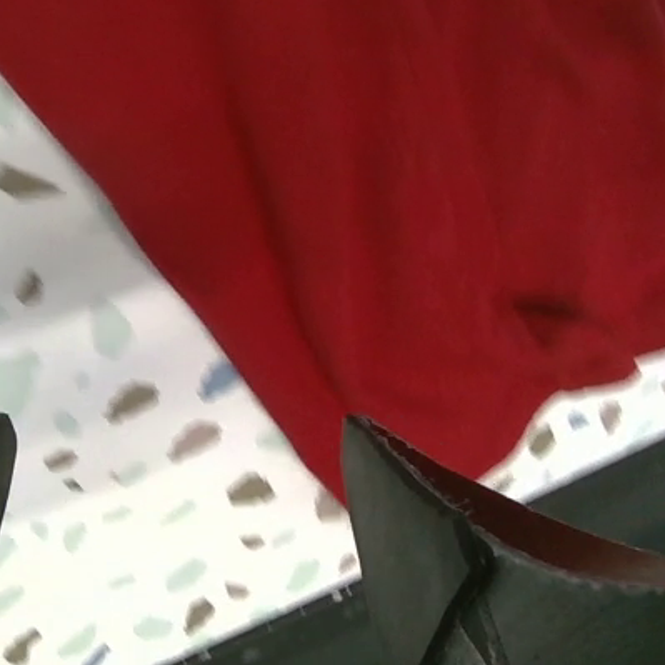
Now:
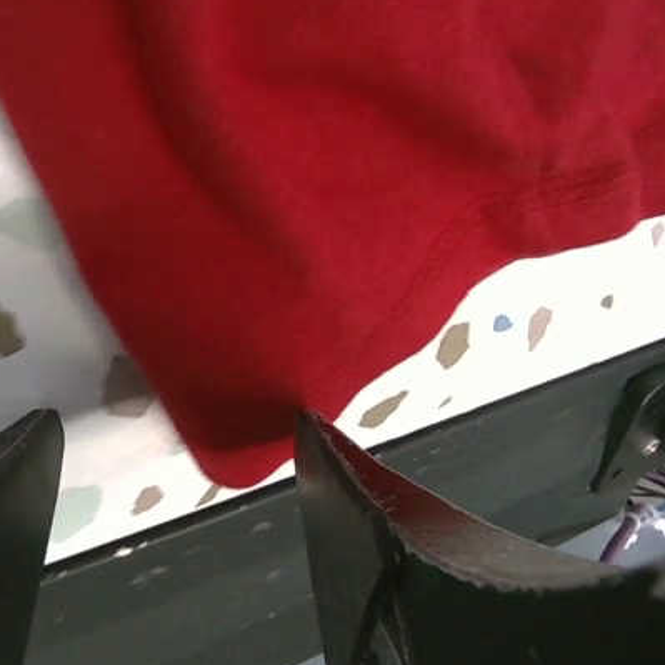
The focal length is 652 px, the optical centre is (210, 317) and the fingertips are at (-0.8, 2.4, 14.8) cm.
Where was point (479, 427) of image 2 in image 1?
[580, 493]
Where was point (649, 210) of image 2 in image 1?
[645, 354]
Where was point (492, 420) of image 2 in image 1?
[590, 486]
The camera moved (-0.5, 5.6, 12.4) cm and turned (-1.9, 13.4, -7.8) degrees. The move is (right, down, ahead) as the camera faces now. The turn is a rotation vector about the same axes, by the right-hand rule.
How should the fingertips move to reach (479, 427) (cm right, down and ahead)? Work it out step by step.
Match in image 1: (580, 493)
Lens distortion: small
With the camera's turn undone = (580, 493) rotated by (1.9, -13.4, 7.8) degrees = (375, 489)
Disparity in x = 375 - 479 = -104 px
Pixels from centre = 375 - 210 = 165 px
Depth = (focal length × move right - pixels from centre × move ahead) / disparity = (652 × (-0.5) - 165 × 12.4) / (-104) = (-326 - 2046) / (-104) = -2372 / (-104) = 22.8 cm
Right of the camera = (x - centre x) × depth / focal length = (479 - 210) × 22.8 / 652 = 9.4 cm
Down from the camera = (y - centre y) × depth / focal length = (427 - 317) × 22.8 / 652 = 3.8 cm
From the fingertips = (right, down, depth) - fingertips = (9.4, 3.8, 22.8) - (-0.8, 2.4, 14.8) = (10.2, 1.4, 8.0) cm
Between the fingers? no
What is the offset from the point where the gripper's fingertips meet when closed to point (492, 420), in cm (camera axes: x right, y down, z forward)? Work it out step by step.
Match in image 1: (590, 486)
Lens distortion: small
With the camera's turn undone = (590, 486) rotated by (1.9, -13.4, 7.8) degrees = (384, 484)
Disparity in x = 384 - 492 = -108 px
Pixels from centre = 384 - 210 = 174 px
Depth = (focal length × move right - pixels from centre × move ahead) / disparity = (652 × (-0.5) - 174 × 12.4) / (-108) = (-326 - 2157.6) / (-108) = -2483.6 / (-108) = 23.0 cm
Right of the camera = (x - centre x) × depth / focal length = (492 - 210) × 23.0 / 652 = 9.9 cm
Down from the camera = (y - centre y) × depth / focal length = (420 - 317) × 23.0 / 652 = 3.6 cm
From the fingertips = (right, down, depth) - fingertips = (9.9, 3.6, 23.0) - (-0.8, 2.4, 14.8) = (10.7, 1.2, 8.2) cm
Between the fingers? no
